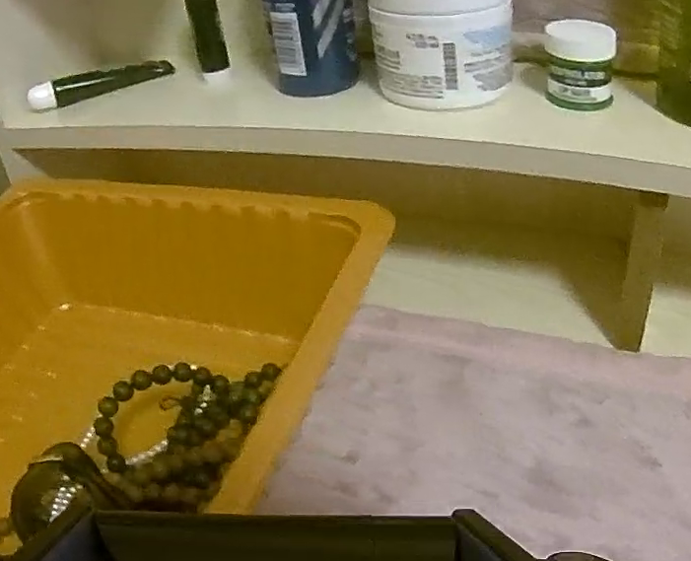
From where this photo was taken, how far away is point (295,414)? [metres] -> It's about 0.228 metres away.
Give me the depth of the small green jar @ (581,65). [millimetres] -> Roughly 291 millimetres from the viewpoint.
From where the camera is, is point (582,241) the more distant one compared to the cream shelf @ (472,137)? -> Yes
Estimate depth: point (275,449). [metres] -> Somewhere near 0.217 metres.
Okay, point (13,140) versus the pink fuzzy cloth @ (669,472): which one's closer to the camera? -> The nearer one is the pink fuzzy cloth @ (669,472).
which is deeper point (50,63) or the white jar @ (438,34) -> That's point (50,63).
